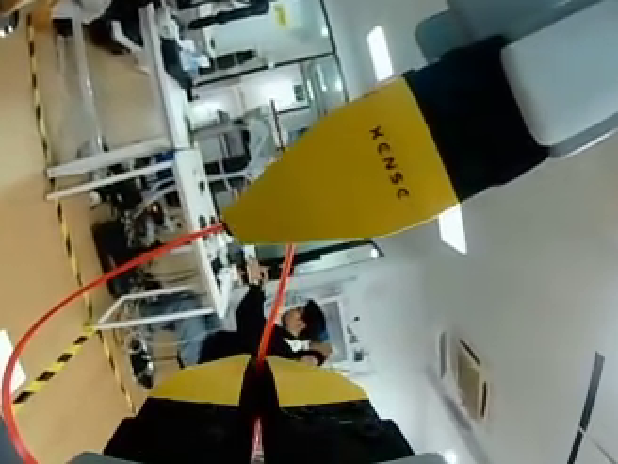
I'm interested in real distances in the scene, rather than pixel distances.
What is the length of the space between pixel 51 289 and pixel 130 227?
1.07m

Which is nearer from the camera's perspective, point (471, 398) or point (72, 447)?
point (72, 447)

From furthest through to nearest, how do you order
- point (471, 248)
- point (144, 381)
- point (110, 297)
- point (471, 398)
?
point (471, 398) > point (471, 248) > point (144, 381) > point (110, 297)

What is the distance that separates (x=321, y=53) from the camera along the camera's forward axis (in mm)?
5433

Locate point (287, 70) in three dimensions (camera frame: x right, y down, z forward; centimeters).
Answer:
(-28.3, -233.2, 543.9)

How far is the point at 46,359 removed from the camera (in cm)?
140.7

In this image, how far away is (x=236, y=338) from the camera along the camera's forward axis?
2.22m

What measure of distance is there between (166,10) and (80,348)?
5.667 feet

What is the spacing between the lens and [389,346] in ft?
16.40

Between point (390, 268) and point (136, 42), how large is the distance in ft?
12.65

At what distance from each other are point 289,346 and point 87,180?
5.098ft

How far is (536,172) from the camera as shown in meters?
2.16

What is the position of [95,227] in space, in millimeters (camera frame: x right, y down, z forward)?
(-1270, -4, 2134)

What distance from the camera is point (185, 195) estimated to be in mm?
1688

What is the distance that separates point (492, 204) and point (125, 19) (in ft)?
10.26

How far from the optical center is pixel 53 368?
144.2cm

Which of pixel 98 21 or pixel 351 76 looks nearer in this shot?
pixel 98 21

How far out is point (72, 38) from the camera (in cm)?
205.2

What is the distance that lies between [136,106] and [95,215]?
1580 millimetres

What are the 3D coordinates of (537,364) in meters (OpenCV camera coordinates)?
(1.662, 0.987, 2.411)

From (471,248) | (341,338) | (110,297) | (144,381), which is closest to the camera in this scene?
(110,297)

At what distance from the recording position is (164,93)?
163.1cm

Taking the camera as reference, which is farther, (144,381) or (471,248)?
(471,248)
